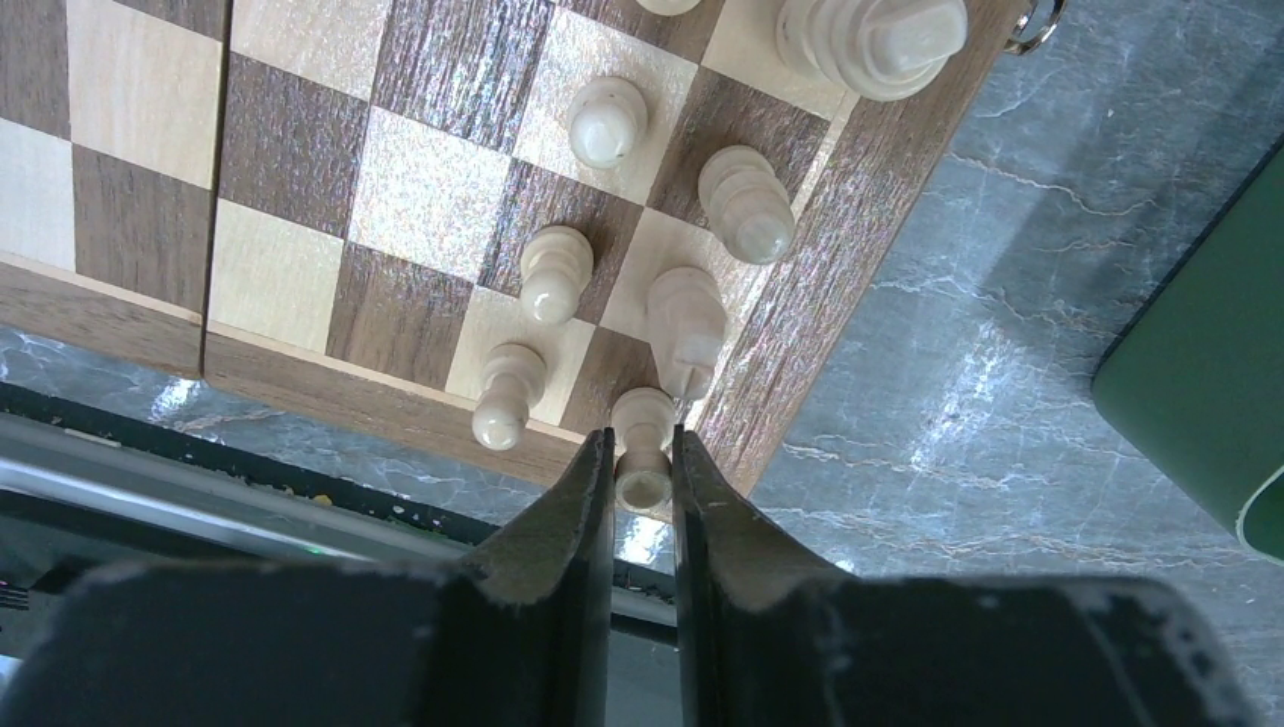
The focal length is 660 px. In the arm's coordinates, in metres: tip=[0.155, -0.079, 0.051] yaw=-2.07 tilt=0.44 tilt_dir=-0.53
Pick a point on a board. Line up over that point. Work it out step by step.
Board: pixel (109, 64)
Going straight down, the gripper lands at: (644, 446)
Error right in the picture ≈ -0.106 m
Error up in the picture ≈ 0.080 m
Picture right, in the arm's axes = (cos(yaw), sin(yaw)) = (cos(-2.07), sin(-2.07)) = (-0.479, -0.878)
Picture up, in the arm's axes = (-sin(yaw), cos(yaw)) = (0.878, -0.479)
Move = error right × picture right + error up × picture up = -0.106 × (-0.479, -0.878) + 0.080 × (0.878, -0.479) = (0.121, 0.055) m
Goal = tip + move = (0.155, -0.079) + (0.121, 0.055) = (0.276, -0.024) m
Distance to move = √(0.121² + 0.055²) = 0.133 m
Already lined up (within 0.02 m)? 0.133 ≥ 0.02, so no
